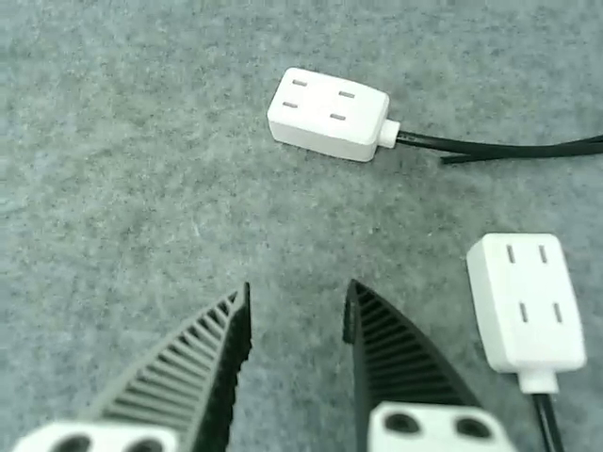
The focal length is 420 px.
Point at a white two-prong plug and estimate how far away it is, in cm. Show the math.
Location: (334, 117)
Endpoints: (272, 100), (396, 133)
Size in the image = √((396 - 272)² + (133 - 100)²) = 128 px
True size ≈ 5.6 cm
Depth = focal length · true size / size in the image = 420 · 5.6 / 128 = 18.4 cm
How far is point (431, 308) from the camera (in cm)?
16.8
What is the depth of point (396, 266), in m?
0.175
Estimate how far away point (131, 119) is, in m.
0.207
